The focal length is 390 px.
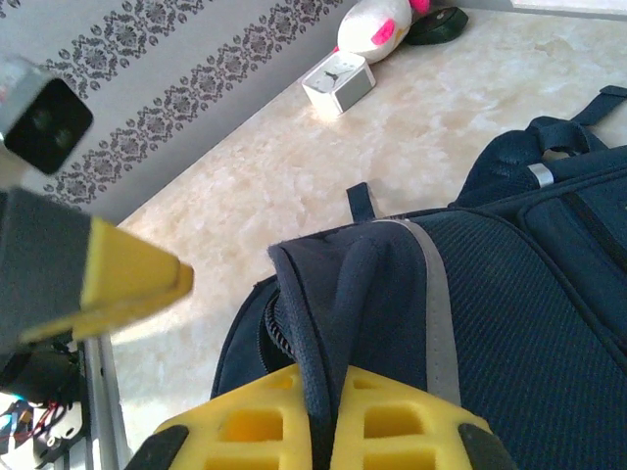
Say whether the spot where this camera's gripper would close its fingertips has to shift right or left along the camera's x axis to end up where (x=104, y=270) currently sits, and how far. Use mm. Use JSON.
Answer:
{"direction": "left", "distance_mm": 79}

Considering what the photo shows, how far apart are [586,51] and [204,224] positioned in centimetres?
51.5

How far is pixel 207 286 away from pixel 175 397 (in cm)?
13.2

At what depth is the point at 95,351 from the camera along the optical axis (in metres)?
0.49

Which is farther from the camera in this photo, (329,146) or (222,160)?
(222,160)

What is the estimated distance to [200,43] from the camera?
655 mm

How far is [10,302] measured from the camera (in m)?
0.14

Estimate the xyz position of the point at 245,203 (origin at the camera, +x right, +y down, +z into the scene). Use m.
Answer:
(-0.096, -0.051, 0.542)

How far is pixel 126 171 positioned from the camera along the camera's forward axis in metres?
0.70

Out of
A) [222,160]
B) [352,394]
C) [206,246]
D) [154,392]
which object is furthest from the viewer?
[222,160]

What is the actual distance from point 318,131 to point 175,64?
0.29 m

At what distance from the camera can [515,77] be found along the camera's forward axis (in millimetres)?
451

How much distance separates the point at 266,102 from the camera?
2.508 feet

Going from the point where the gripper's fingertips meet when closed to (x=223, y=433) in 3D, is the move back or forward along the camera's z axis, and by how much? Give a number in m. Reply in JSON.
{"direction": "back", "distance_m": 0.028}

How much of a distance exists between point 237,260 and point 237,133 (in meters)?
0.30

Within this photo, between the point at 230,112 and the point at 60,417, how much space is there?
557mm

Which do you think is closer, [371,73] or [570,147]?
[570,147]

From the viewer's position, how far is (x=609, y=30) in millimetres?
428

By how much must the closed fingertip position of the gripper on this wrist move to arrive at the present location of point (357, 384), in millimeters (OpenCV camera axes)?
(8, -5, -13)

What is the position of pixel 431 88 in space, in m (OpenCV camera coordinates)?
(0.156, -0.200, 0.509)

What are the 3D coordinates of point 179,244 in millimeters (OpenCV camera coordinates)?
(-193, 7, 554)

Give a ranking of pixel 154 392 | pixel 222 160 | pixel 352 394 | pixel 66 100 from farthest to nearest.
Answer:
pixel 222 160
pixel 154 392
pixel 66 100
pixel 352 394

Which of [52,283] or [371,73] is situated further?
[371,73]

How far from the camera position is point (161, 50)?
2.072 ft

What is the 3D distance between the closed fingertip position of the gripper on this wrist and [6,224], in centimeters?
13.1

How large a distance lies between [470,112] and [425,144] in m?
0.07

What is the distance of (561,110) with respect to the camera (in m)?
0.39
